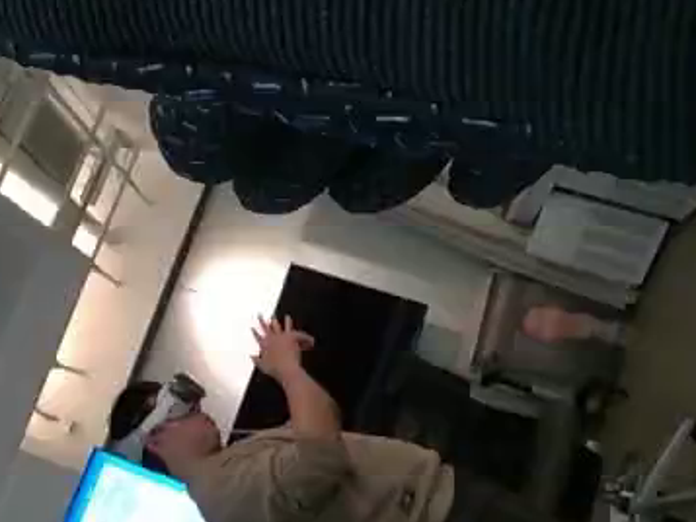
What distance separates the spot at pixel (182, 53) from the camera? (Unit: cm) No need to be exact. Number only.
9
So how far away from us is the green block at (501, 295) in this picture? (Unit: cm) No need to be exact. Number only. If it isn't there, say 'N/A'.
N/A
Can the camera see the person right now?
yes
